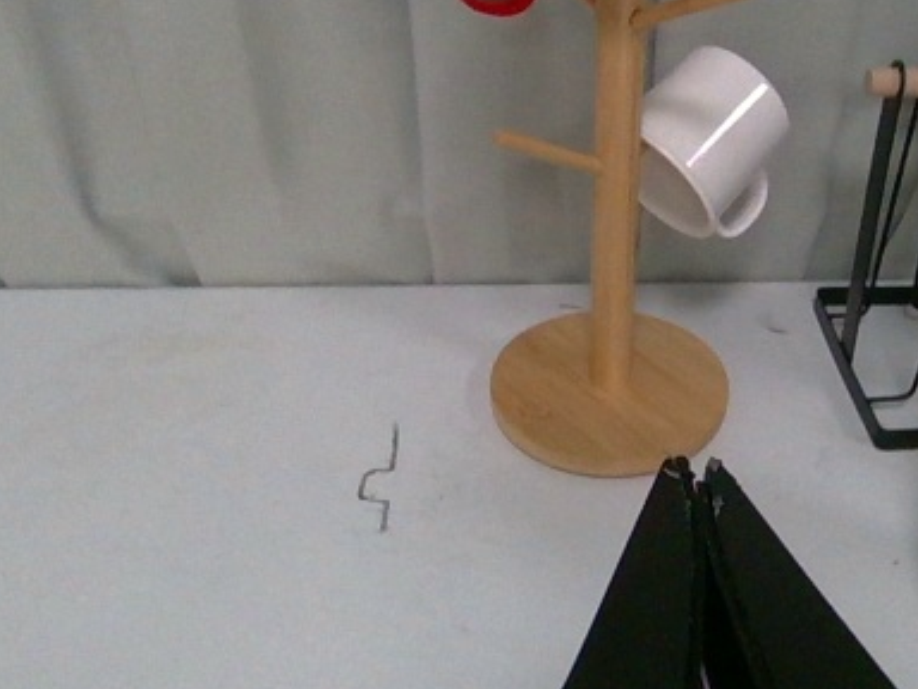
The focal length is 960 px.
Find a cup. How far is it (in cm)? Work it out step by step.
Location: (713, 120)
Opposite edges: (681, 233), (733, 54)
Apparent size = √((733 - 681)² + (233 - 54)²) = 186 px
Physical size ≈ 9.2 cm
Depth = focal length · physical size / apparent size = 960 · 9.2 / 186 = 47.5 cm
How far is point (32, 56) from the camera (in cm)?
48.4
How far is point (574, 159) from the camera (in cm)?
42.1
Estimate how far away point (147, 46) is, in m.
0.478
